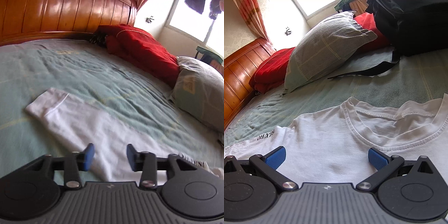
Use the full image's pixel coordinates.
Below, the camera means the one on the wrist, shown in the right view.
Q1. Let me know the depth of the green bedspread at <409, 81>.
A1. Maybe 21.8 centimetres.

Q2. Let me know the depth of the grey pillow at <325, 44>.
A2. Maybe 40.9 centimetres.

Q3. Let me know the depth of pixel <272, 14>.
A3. Maybe 141.5 centimetres.

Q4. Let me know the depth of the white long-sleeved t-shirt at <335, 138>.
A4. Maybe 19.7 centimetres.

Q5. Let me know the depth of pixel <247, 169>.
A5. Maybe 7.2 centimetres.

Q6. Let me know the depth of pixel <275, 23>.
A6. Maybe 147.8 centimetres.

